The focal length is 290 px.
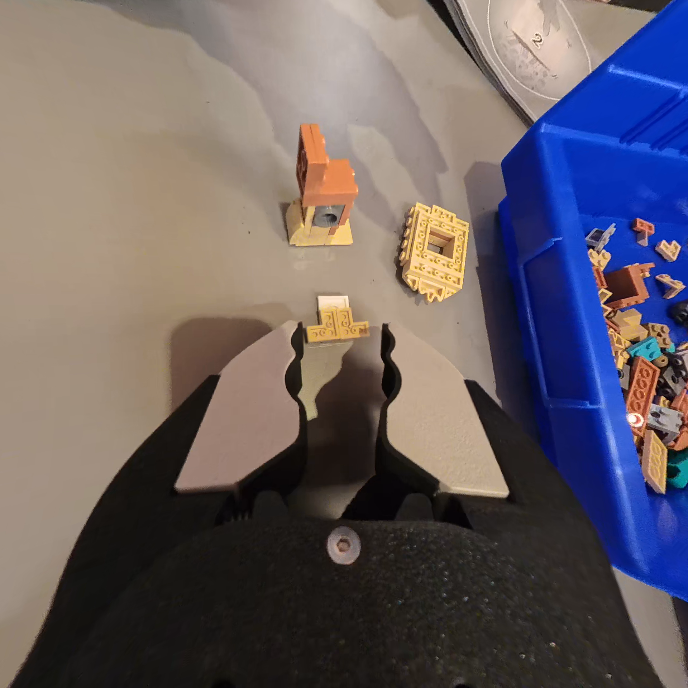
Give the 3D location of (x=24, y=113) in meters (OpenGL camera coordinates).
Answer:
(-0.152, 0.110, -0.137)

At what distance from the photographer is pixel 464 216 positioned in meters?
0.189

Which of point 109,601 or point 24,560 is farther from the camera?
point 24,560

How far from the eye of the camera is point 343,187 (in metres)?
0.120

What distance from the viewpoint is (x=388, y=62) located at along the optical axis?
0.199 metres

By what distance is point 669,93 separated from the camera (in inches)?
5.22

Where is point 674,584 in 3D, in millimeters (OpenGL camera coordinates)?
(116, -84, -101)

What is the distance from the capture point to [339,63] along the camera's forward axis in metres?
0.189

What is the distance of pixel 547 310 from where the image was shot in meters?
0.141

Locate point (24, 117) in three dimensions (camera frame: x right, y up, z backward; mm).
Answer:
(-152, 108, -137)

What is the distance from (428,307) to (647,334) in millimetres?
152

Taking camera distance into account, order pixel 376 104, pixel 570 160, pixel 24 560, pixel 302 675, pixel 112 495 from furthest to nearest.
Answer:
pixel 376 104 > pixel 570 160 > pixel 24 560 > pixel 112 495 > pixel 302 675

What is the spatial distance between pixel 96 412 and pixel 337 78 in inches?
9.17

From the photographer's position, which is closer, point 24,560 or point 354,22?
point 24,560

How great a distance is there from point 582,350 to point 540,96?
0.728 ft

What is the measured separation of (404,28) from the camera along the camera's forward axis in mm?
209

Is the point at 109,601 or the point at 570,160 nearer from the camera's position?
the point at 109,601

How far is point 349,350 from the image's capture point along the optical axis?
0.153 metres

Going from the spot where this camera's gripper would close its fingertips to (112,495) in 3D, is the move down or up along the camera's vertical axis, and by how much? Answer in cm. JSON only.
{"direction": "down", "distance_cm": 4.0}

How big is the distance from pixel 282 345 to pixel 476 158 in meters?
0.197

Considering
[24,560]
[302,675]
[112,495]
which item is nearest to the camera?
[302,675]

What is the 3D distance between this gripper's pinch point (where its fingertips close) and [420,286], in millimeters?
50

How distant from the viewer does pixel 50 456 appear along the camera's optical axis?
0.115 m

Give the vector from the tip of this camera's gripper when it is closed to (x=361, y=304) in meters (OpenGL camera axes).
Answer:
(0.010, 0.013, -0.016)

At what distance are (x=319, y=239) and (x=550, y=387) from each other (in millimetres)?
137

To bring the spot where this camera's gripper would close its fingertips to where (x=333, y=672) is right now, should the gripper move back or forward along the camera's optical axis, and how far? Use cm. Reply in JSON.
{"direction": "back", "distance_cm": 10.7}

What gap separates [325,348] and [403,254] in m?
0.069
